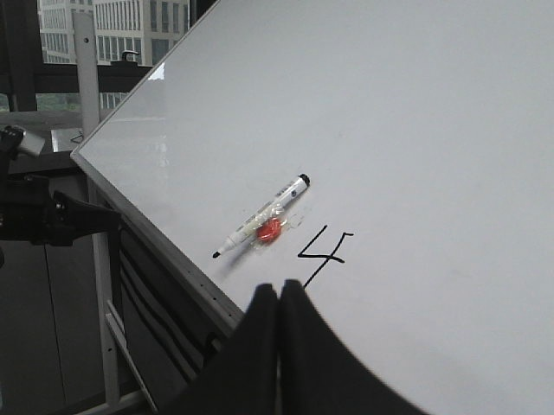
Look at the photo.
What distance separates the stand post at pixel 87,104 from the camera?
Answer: 95.0 centimeters
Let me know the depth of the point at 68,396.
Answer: 124.8 centimeters
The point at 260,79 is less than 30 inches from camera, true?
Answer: Yes
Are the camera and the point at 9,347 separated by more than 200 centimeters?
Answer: No
